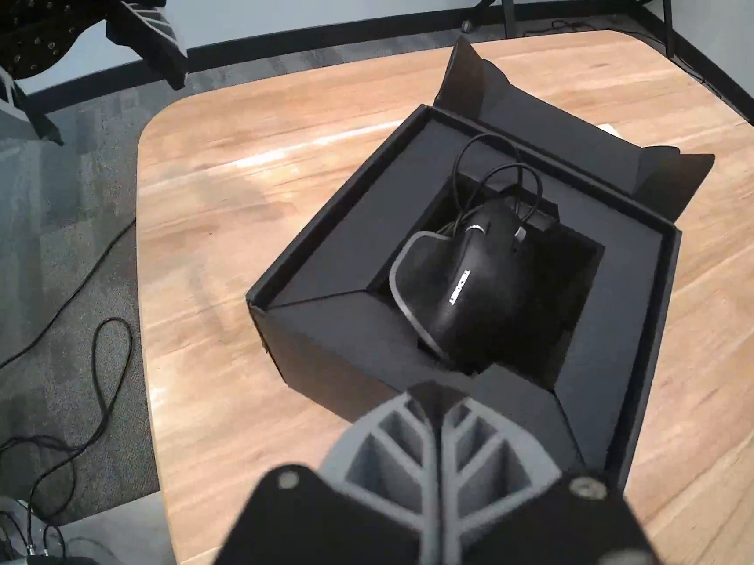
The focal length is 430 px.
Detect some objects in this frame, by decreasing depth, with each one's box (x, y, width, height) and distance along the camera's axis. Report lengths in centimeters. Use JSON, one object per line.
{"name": "black cardboard box", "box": [247, 40, 466, 445], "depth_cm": 23.8}
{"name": "black computer mouse", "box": [389, 199, 143, 170], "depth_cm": 23.0}

